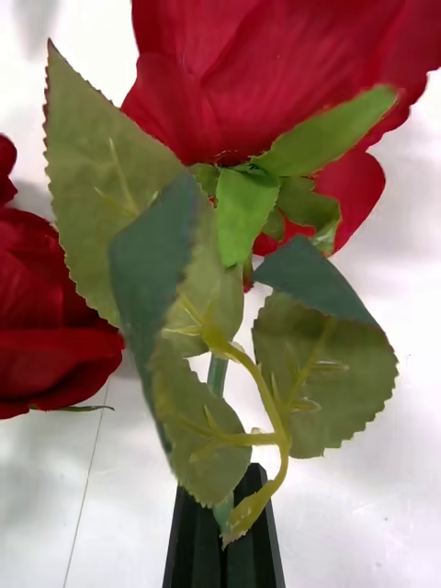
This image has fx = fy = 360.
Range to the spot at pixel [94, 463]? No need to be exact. 15 cm
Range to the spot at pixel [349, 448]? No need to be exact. 13 cm
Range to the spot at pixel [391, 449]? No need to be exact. 12 cm
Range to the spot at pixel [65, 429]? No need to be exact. 16 cm
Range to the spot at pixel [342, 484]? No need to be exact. 13 cm
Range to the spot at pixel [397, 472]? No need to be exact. 12 cm
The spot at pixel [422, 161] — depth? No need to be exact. 13 cm
